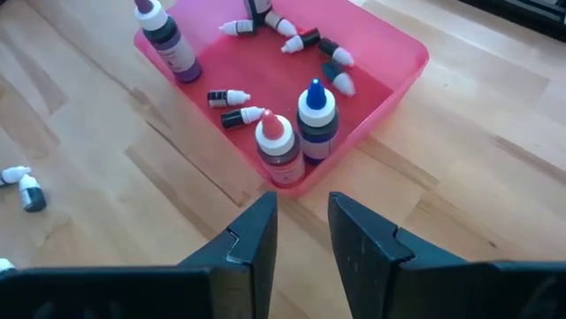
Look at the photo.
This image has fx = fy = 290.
range to the pink tray at [388, 84]	0.32m
the point at [146, 75] or the point at [51, 23] farther away	the point at [51, 23]
the point at [486, 33] distance from viewpoint	0.33m
line length the pink tray at [388, 84] to the point at [37, 205]	0.41m
Distance (the point at [259, 70], the point at [146, 75])	0.15m
depth of the point at [25, 257]	0.30m
the point at [192, 184] observed depth	0.31m
the point at [37, 205] observed depth	0.31m
